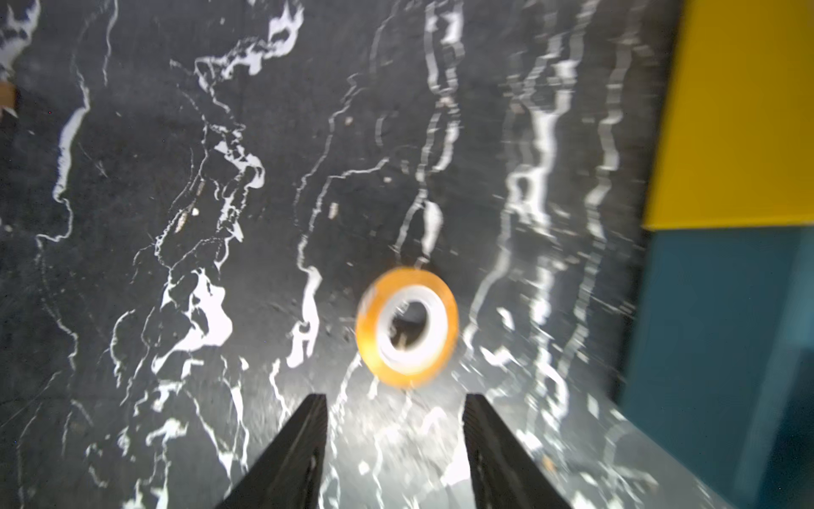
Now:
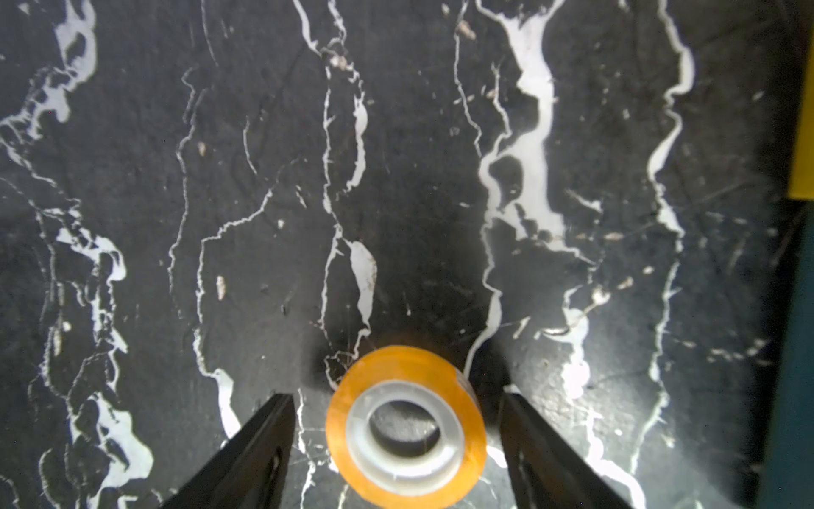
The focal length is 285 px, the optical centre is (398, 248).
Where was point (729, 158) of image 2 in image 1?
[624, 206]
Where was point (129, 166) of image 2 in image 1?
[293, 117]
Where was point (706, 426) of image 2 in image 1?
[597, 348]
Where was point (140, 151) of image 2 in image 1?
[305, 110]
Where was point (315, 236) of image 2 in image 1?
[408, 193]
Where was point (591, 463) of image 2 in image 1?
[539, 365]
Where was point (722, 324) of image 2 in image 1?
[612, 291]
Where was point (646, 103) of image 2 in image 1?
[593, 169]
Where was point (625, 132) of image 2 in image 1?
[581, 181]
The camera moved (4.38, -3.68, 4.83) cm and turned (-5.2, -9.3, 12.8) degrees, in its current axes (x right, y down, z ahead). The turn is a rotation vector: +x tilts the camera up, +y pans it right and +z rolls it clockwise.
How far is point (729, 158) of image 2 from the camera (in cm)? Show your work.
In image 1: (624, 206)
Lens distortion: small
Without the rotation = (624, 206) rotated by (5.2, 9.3, -12.8) degrees = (697, 105)
Shift in y = 105 - 158 = -53 px
Pixels from centre = 105 - 248 = -143 px
Depth = (focal length × move down - pixels from centre × move ahead) / shift = (285 × (-3.68) - (-143) × 4.83) / (-53) = (-1048.8 - (-690.69)) / (-53) = -358.11 / (-53) = 6.8 cm
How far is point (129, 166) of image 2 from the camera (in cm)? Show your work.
In image 1: (293, 117)
Lens distortion: small, but non-square pixels can throw off triangulation
Depth by eye ≈ 9.0 cm
